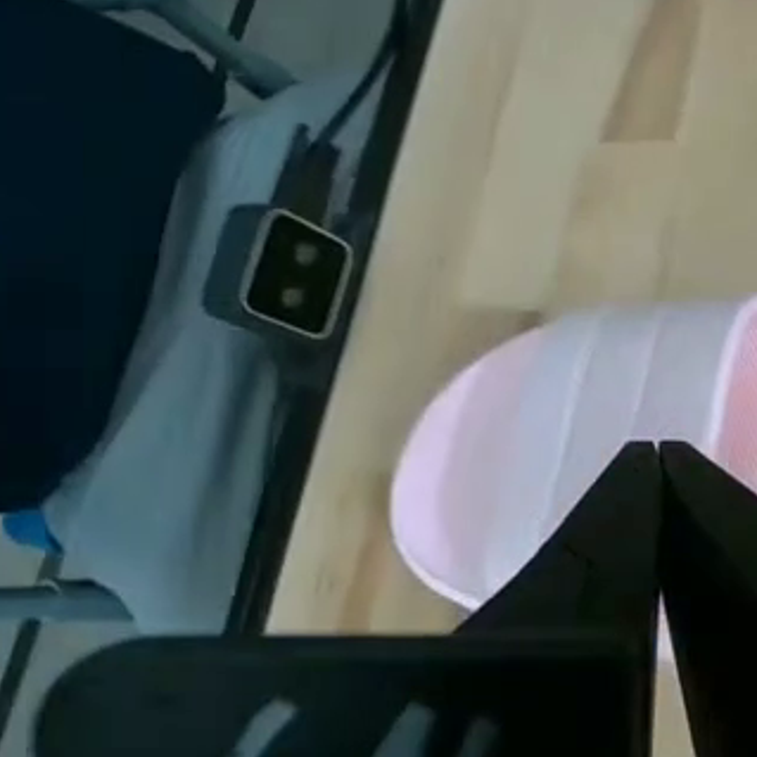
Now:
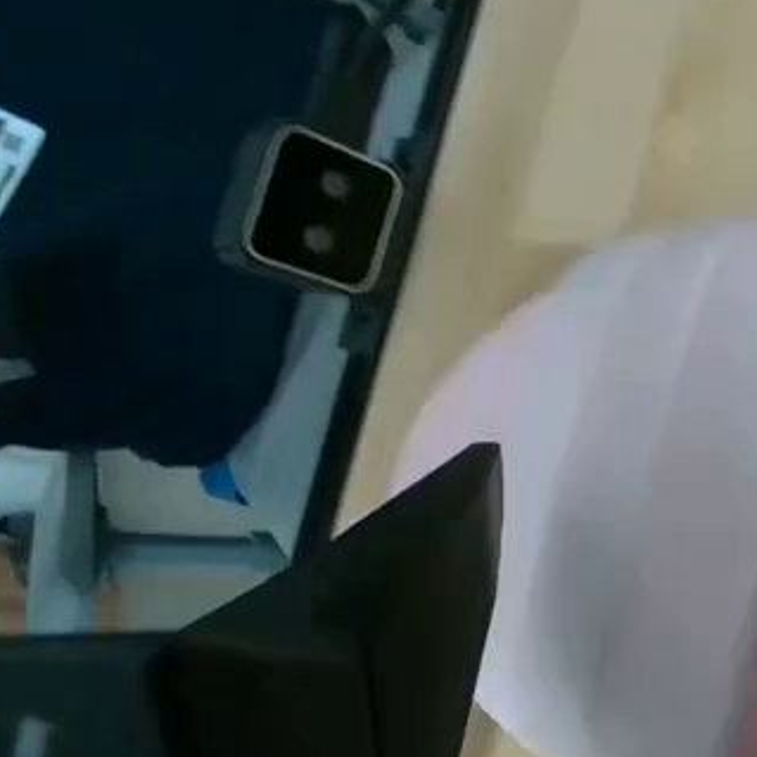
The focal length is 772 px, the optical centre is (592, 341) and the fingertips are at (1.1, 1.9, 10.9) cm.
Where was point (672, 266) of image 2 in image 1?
[627, 337]
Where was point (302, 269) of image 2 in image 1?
[281, 321]
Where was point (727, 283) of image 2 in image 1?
[665, 351]
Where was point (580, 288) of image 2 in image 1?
[556, 345]
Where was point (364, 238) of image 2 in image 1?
[324, 296]
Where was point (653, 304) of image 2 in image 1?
[618, 359]
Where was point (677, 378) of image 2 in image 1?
[633, 417]
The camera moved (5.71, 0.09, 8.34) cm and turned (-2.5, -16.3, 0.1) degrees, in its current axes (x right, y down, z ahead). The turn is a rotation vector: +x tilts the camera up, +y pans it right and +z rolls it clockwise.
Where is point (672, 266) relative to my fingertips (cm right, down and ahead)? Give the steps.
Same point in image 1: (627, 337)
Lens distortion: small
Corrected for the turn = (627, 337) rotated by (2.5, 16.3, -0.1) degrees = (856, 302)
Disparity in x = 856 - 672 = 184 px
Pixels from centre = 856 - 592 = 264 px
Depth = (focal length × move right - pixels from centre × move ahead) / disparity = (772 × 5.71 - 264 × 8.34) / 184 = (4408.12 - 2201.76) / 184 = 2206.36 / 184 = 12.0 cm
Right of the camera = (x - centre x) × depth / focal length = (672 - 592) × 12.0 / 772 = 1.2 cm
Down from the camera = (y - centre y) × depth / focal length = (266 - 341) × 12.0 / 772 = -1.2 cm
From the fingertips = (right, down, depth) - fingertips = (1.2, -1.2, 12.0) - (1.1, 1.9, 10.9) = (0.1, -3.1, 1.1) cm
Between the fingers? no
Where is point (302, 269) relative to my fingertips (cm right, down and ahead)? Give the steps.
Same point in image 1: (281, 321)
Lens distortion: small
Corrected for the turn = (281, 321) rotated by (2.5, 16.3, -0.1) degrees = (515, 290)
Disparity in x = 515 - 302 = 213 px
Pixels from centre = 515 - 592 = -77 px
Depth = (focal length × move right - pixels from centre × move ahead) / disparity = (772 × 5.71 - (-77) × 8.34) / 213 = (4408.12 - (-642.18)) / 213 = 5050.3 / 213 = 23.7 cm
Right of the camera = (x - centre x) × depth / focal length = (302 - 592) × 23.7 / 772 = -8.9 cm
Down from the camera = (y - centre y) × depth / focal length = (269 - 341) × 23.7 / 772 = -2.2 cm
From the fingertips = (right, down, depth) - fingertips = (-8.9, -2.2, 23.7) - (1.1, 1.9, 10.9) = (-10.0, -4.1, 12.8) cm
Between the fingers? no
